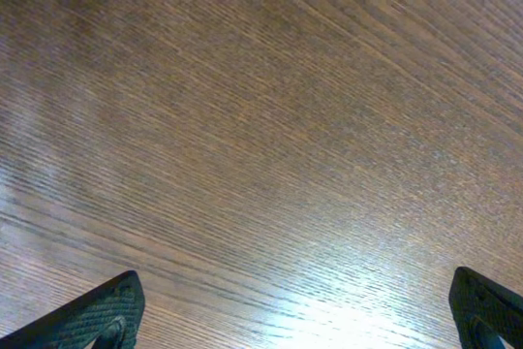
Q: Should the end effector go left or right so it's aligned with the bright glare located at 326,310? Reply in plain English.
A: The answer is right.
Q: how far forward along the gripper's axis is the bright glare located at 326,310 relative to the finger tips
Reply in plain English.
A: Still 6.4 centimetres.
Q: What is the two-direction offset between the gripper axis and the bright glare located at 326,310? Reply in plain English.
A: The gripper should go 1.8 centimetres right and 8.6 centimetres down.
